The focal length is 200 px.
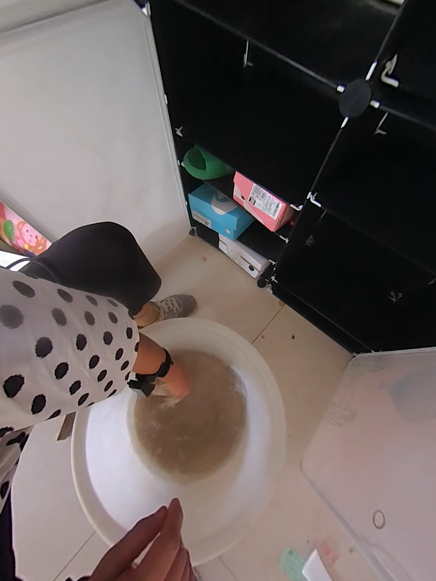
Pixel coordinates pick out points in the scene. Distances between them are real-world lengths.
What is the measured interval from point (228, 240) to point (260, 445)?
2.057 feet

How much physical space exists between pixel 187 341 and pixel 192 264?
32.4 cm

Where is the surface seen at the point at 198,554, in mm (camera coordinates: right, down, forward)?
(-41, 546, 422)

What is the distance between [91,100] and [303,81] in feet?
1.515

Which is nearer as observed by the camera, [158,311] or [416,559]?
[416,559]

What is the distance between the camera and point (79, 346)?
217 millimetres

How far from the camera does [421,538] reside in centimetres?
29.2

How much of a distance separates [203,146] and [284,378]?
2.460ft

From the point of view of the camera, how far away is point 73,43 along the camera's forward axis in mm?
307

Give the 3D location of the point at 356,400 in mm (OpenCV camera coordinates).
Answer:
(369, 294, 544)

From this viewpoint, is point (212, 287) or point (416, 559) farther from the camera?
point (212, 287)

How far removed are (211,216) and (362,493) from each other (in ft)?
2.440

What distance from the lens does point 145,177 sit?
1.739ft

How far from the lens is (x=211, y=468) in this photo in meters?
0.570

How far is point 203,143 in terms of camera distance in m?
0.557

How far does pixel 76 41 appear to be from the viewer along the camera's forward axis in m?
0.309

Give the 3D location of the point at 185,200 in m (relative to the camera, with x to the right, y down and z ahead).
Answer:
(-0.112, -0.310, 0.699)

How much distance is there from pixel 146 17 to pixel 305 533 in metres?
1.183

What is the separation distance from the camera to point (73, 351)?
211 millimetres

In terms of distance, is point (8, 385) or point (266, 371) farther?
point (266, 371)

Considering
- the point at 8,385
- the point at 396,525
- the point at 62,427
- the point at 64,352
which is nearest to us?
the point at 8,385

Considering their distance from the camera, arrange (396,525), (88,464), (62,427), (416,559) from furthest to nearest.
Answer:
(62,427) > (88,464) > (396,525) > (416,559)

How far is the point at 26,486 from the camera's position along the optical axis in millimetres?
519
